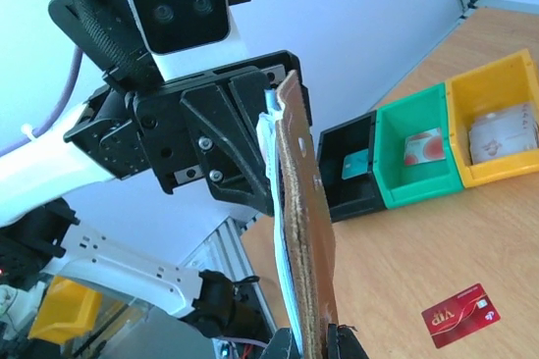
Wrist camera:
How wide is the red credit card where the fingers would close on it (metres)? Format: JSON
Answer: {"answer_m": 0.050}
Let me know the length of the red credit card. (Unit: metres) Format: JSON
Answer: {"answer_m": 0.084}
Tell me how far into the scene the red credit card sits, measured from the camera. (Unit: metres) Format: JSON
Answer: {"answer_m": 0.478}
